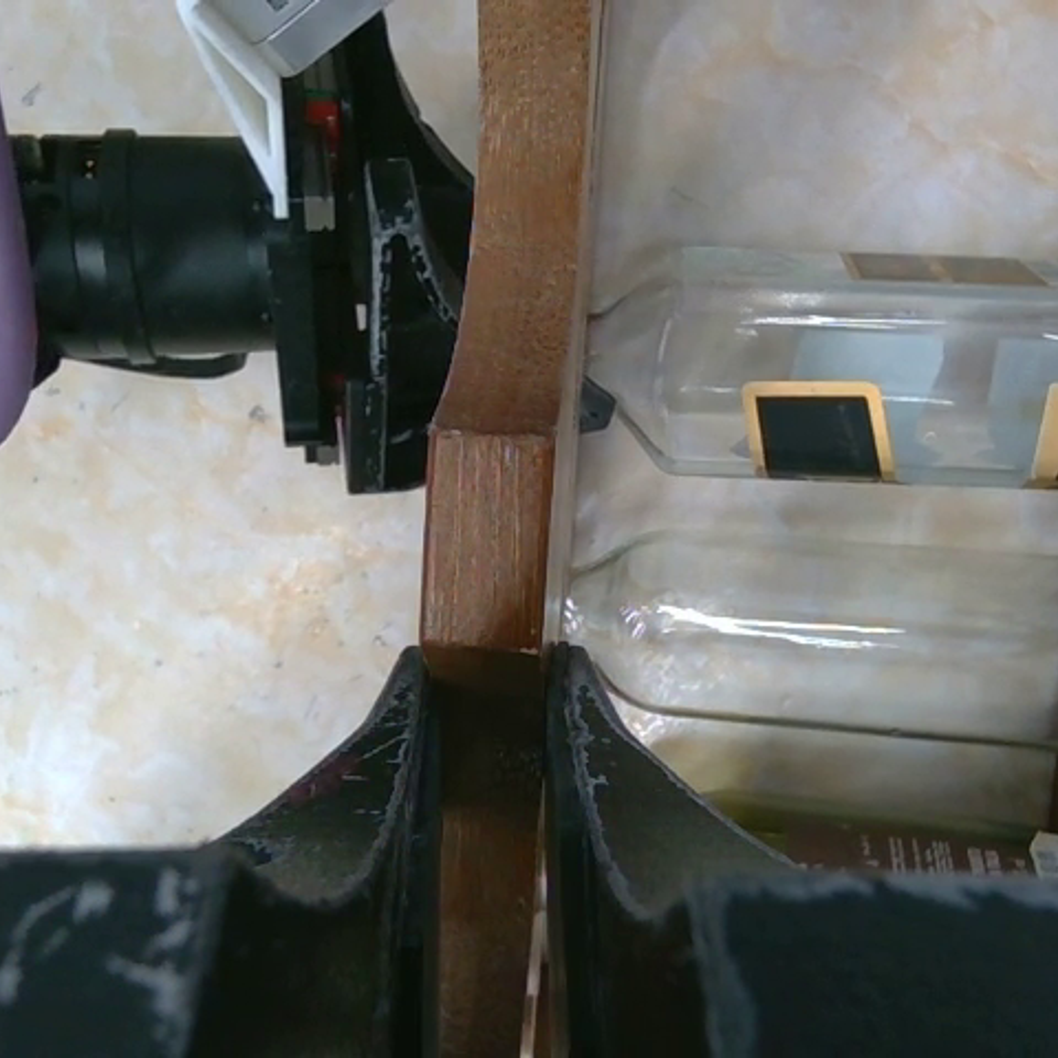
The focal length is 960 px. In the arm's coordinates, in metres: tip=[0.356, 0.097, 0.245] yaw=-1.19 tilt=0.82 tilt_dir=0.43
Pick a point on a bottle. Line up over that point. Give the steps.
Bottle: pixel (909, 369)
Where the gripper would land: (544, 561)
Error right in the picture ~ 0.110 m
Error up in the picture ~ 0.064 m
Picture right, in the arm's axes = (cos(yaw), sin(yaw)) = (cos(-1.19), sin(-1.19)) = (0.372, -0.928)
Picture up, in the arm's axes = (-sin(yaw), cos(yaw)) = (0.928, 0.372)
Move = error right * picture right + error up * picture up = 0.110 * (0.372, -0.928) + 0.064 * (0.928, 0.372) = (0.100, -0.078) m
Goal = tip + move = (0.356, 0.097) + (0.100, -0.078) = (0.456, 0.019) m
Length of the move = sqrt(0.100**2 + (-0.078)**2) = 0.127 m
Lined up already (within 0.02 m)? 0.127 >= 0.02, so no
